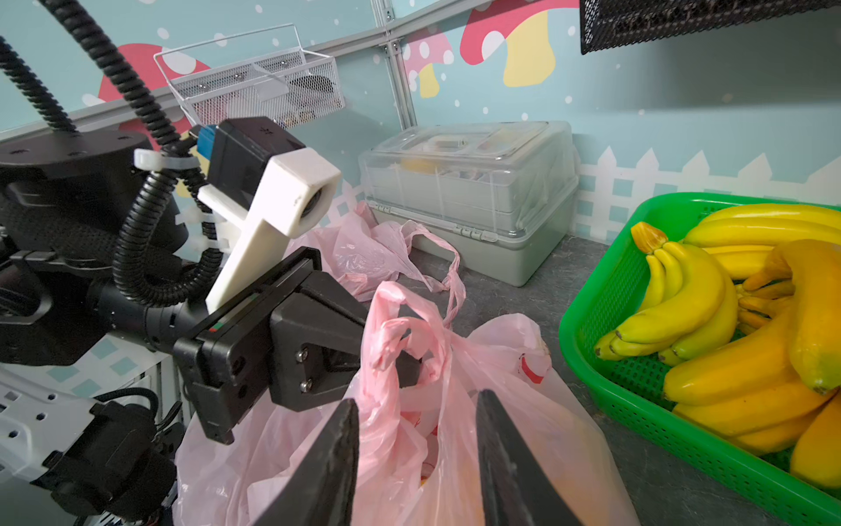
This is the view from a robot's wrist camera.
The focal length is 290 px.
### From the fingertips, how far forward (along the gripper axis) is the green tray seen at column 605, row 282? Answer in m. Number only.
0.260

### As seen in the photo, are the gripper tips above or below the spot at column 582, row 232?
below

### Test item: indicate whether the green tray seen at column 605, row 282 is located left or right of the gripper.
right

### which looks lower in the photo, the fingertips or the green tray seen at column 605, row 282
the fingertips

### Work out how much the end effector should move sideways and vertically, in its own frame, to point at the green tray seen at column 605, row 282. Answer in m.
right: 0.241; down: 0.108

